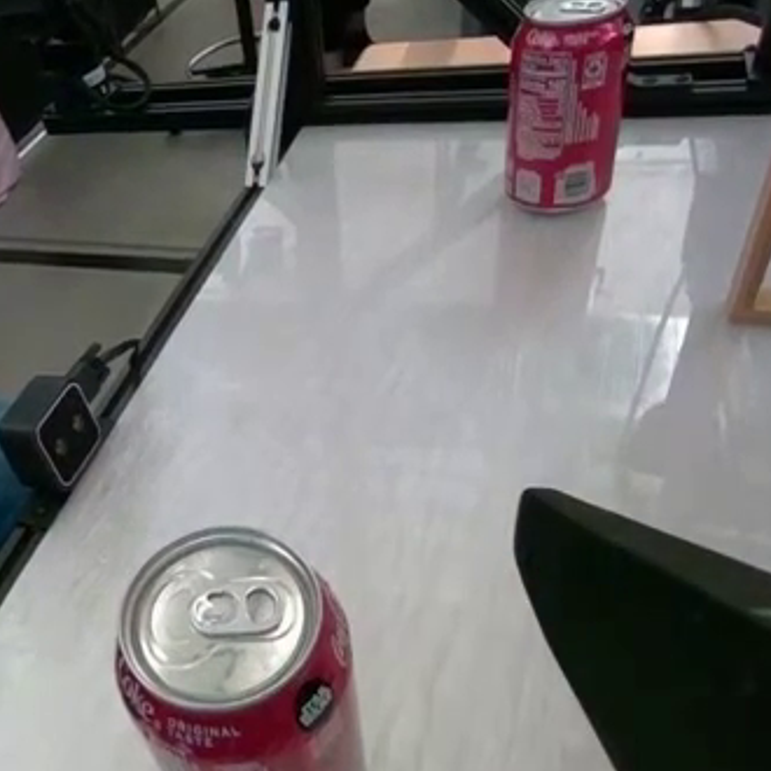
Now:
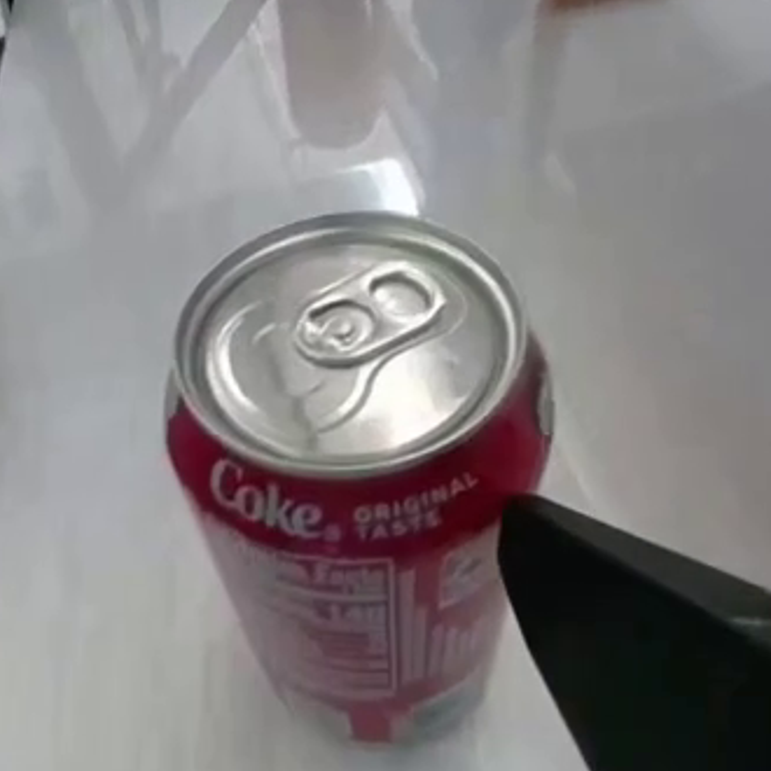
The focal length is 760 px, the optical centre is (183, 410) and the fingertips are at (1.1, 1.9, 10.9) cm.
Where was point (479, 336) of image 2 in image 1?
[289, 650]
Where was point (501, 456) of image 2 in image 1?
[256, 725]
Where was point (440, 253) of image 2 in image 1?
[303, 587]
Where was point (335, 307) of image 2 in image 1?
[224, 596]
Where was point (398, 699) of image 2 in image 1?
out of view
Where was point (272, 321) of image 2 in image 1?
[191, 589]
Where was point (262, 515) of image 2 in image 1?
[133, 698]
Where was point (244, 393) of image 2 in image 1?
[155, 630]
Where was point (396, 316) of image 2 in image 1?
[251, 617]
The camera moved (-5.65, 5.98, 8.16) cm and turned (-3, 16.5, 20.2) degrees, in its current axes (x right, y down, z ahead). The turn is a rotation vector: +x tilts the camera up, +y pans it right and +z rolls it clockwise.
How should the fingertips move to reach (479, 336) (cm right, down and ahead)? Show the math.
Same point in image 1: (289, 650)
Lens distortion: small
Corrected for the turn = (289, 650) rotated by (3, -16.5, -20.2) degrees = (141, 593)
Disparity in x = 141 - 479 = -338 px
Pixels from centre = 141 - 183 = -42 px
Depth = (focal length × move right - pixels from centre × move ahead) / disparity = (760 × (-5.65) - (-42) × 8.16) / (-338) = (-4294 - (-342.72)) / (-338) = -3951.28 / (-338) = 11.7 cm
Right of the camera = (x - centre x) × depth / focal length = (479 - 183) × 11.7 / 760 = 4.6 cm
Down from the camera = (y - centre y) × depth / focal length = (336 - 410) × 11.7 / 760 = -1.1 cm
Offset = (right, down, depth) - fingertips = (4.6, -1.1, 11.7) - (1.1, 1.9, 10.9) = (3.5, -3.0, 0.8) cm
Is that point where the fingertips would close? no
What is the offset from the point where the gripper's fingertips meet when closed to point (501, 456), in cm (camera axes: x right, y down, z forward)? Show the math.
Same point in image 1: (256, 725)
Lens distortion: small
Corrected for the turn = (256, 725) rotated by (3, -16.5, -20.2) degrees = (136, 673)
Disparity in x = 136 - 501 = -365 px
Pixels from centre = 136 - 183 = -47 px
Depth = (focal length × move right - pixels from centre × move ahead) / disparity = (760 × (-5.65) - (-47) × 8.16) / (-365) = (-4294 - (-383.52)) / (-365) = -3910.48 / (-365) = 10.7 cm
Right of the camera = (x - centre x) × depth / focal length = (501 - 183) × 10.7 / 760 = 4.5 cm
Down from the camera = (y - centre y) × depth / focal length = (456 - 410) × 10.7 / 760 = 0.6 cm
Offset = (right, down, depth) - fingertips = (4.5, 0.6, 10.7) - (1.1, 1.9, 10.9) = (3.4, -1.3, -0.2) cm
Is that point where the fingertips would close? maybe
